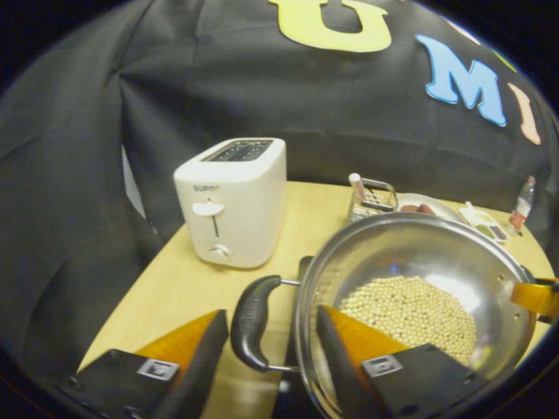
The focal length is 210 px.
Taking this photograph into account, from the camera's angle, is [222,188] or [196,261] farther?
[196,261]

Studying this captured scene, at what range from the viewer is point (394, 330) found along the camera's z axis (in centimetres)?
16.2

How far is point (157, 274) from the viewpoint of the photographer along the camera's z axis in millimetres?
300

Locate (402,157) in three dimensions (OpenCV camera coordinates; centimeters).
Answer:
(35.7, -17.5, 51.7)

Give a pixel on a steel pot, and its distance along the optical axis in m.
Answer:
(403, 245), 0.226 m

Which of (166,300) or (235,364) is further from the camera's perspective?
(166,300)

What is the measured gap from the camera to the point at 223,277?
0.310 meters

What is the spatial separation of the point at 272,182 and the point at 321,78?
15.77 inches

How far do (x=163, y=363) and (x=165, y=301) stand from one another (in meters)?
0.243

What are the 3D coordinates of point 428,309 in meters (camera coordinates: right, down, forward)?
(0.183, 0.131, 0.178)

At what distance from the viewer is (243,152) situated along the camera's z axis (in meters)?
0.320

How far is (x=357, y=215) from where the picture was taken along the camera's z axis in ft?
1.196

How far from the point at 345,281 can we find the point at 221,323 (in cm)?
14.3

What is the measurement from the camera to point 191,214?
0.270 m

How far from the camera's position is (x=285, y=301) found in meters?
0.272

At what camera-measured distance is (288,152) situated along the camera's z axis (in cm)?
57.0

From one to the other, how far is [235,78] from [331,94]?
258mm

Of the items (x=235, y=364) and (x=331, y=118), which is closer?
(x=235, y=364)
